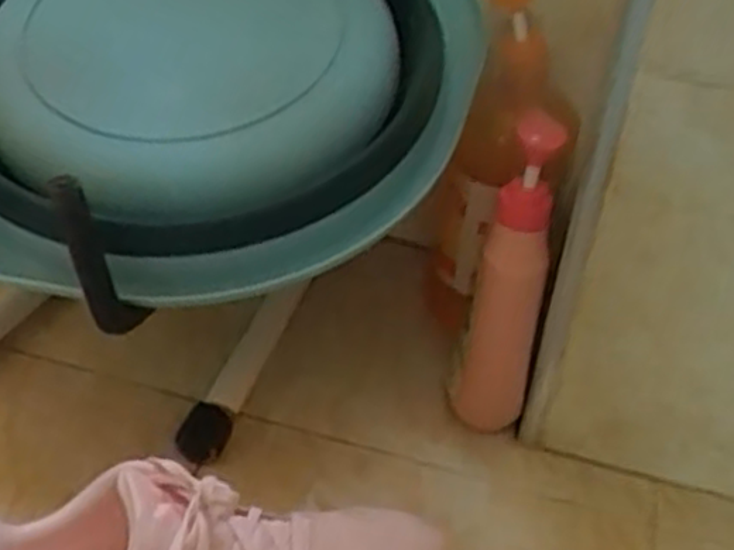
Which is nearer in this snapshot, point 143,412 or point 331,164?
point 331,164

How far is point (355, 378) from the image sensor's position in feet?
2.386

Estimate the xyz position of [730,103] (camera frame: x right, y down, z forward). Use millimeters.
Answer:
(201, -95, 528)

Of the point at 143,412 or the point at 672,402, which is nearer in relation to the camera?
the point at 672,402

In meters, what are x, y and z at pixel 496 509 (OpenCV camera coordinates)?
(0.086, 0.156, 0.630)

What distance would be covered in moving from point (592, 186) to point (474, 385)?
0.576 ft

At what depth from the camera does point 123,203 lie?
0.547m

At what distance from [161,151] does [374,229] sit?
0.137 metres

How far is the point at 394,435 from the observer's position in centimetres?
68.2

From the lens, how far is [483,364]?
667 mm

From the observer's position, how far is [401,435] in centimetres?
68.4

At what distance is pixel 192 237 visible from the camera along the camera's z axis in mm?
549

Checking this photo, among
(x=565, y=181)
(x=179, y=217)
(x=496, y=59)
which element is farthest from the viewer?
(x=496, y=59)

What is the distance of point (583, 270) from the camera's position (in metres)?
0.603

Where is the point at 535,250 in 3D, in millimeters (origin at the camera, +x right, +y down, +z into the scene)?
(109, -16, 616)

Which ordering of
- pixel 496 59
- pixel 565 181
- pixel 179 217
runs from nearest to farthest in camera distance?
pixel 179 217 < pixel 565 181 < pixel 496 59

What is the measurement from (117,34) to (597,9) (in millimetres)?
385

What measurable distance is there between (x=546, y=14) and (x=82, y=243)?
462mm

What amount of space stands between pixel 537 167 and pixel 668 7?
0.130 m

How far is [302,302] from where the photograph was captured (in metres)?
0.810

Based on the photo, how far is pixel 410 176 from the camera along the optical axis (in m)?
0.596

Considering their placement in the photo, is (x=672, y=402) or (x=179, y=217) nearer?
(x=179, y=217)

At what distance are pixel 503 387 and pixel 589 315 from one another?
89 mm
